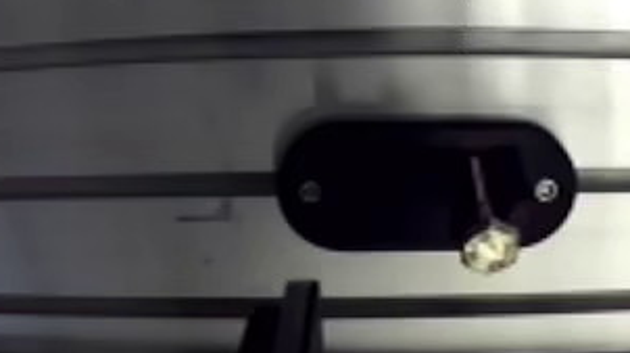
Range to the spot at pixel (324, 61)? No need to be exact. approx. 0.27 m
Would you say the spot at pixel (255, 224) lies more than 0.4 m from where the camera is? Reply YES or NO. NO
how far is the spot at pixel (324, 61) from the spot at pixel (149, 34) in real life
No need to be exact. approx. 0.06 m
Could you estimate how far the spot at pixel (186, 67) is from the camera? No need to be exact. approx. 0.27 m
